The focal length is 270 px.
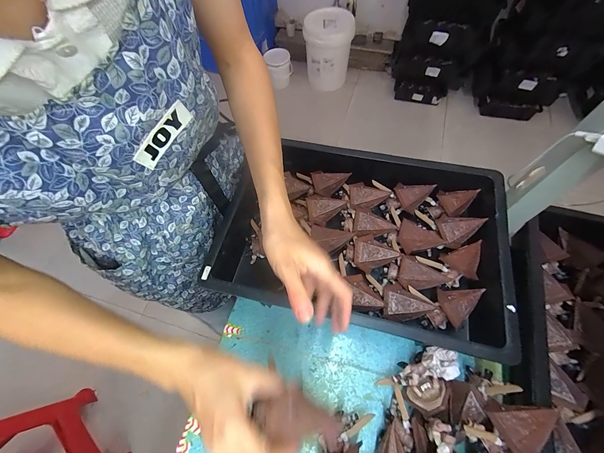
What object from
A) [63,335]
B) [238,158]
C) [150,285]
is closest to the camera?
[63,335]

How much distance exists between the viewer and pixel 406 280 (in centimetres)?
43.5

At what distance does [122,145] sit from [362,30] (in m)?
1.849

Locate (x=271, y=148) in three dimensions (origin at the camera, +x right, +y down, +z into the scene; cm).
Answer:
(-3.7, -9.2, 32.3)

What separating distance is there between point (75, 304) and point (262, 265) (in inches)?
10.69

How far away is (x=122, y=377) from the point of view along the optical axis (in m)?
1.107

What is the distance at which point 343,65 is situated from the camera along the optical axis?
5.075 feet

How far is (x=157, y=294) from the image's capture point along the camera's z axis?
490 millimetres

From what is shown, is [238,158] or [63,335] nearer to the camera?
[63,335]

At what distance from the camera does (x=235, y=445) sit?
0.773 ft

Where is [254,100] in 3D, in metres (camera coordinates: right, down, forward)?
(-0.058, -0.155, 0.333)

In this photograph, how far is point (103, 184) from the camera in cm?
25.8

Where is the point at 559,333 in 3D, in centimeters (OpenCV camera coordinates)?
(38.1, 15.9, 40.2)

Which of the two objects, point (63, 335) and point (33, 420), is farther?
point (33, 420)

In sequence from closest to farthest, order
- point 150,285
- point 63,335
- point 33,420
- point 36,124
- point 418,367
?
1. point 36,124
2. point 63,335
3. point 418,367
4. point 150,285
5. point 33,420

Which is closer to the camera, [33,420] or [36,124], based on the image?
[36,124]

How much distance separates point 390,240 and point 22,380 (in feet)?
5.259

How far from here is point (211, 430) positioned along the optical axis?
0.773 ft

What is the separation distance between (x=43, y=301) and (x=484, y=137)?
1.918m

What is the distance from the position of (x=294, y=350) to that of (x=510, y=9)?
5.790 feet

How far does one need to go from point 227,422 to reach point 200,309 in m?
0.444

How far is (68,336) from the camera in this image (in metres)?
0.261

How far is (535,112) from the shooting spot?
143.2 cm
